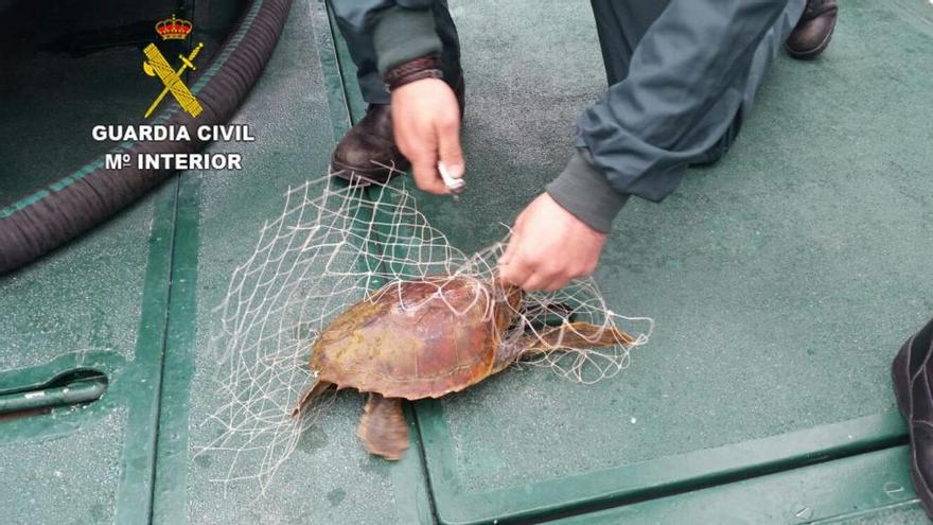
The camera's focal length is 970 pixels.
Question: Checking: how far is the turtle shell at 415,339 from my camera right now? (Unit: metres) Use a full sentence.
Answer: The z-distance from the camera to the turtle shell at 415,339 is 1.214 metres.

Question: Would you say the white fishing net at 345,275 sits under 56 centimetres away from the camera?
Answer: Nope.

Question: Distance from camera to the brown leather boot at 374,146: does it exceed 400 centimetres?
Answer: Nope.

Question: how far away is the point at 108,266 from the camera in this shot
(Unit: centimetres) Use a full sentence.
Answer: The z-distance from the camera to the point at 108,266 is 138.5 centimetres.

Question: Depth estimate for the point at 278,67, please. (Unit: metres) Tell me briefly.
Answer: The point at 278,67 is at a depth of 1.726 metres.

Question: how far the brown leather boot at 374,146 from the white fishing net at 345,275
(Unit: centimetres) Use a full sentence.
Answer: A string stretched from the brown leather boot at 374,146 to the white fishing net at 345,275 would measure 24.5 centimetres.

